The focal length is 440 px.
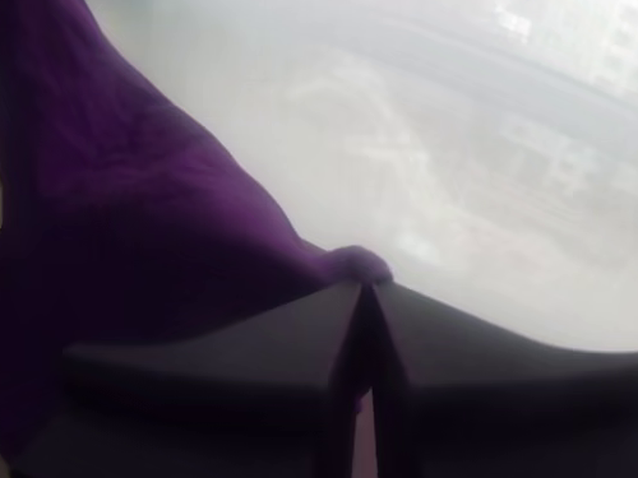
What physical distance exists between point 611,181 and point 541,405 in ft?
1.95

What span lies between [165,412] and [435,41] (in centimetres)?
58.0

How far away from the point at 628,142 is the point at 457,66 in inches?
10.07

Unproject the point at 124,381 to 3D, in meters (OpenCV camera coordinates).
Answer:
(-0.021, 0.016, 0.042)

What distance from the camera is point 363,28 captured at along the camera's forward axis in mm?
561

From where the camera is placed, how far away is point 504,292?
2.198ft

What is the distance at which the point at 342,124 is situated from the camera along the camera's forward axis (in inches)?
25.93

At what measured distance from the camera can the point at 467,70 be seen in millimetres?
523

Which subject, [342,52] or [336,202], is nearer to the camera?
[342,52]

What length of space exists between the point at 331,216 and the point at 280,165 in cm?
12.6

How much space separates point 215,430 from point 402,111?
609mm

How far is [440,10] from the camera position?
1.613ft

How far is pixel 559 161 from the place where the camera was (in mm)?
521

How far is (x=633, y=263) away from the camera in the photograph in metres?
0.52

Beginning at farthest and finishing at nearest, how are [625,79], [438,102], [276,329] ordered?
[438,102] → [625,79] → [276,329]

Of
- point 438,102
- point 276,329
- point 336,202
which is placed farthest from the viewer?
point 336,202

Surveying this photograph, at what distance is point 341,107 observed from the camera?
0.65 metres

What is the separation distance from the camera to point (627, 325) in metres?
0.57

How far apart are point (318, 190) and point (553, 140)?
1.287ft

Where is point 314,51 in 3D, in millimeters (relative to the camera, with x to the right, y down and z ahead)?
(-11, -280, 617)

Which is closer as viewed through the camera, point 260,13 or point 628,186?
point 628,186

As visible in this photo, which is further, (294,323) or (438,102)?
(438,102)

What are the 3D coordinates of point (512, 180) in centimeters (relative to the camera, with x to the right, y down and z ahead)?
(27.1, -7.8, 57.0)
